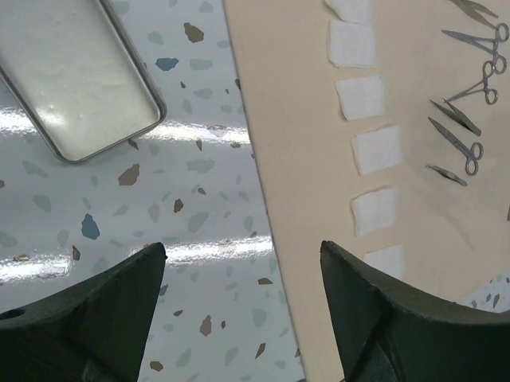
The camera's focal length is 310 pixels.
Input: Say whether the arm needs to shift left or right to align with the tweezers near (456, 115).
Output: Right.
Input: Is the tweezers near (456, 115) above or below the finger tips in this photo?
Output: Above.
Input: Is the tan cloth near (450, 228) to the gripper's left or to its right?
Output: Right.
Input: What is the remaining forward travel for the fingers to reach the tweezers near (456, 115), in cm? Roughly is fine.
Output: 30 centimeters.
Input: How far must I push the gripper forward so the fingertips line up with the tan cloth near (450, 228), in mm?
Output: 184 millimeters.
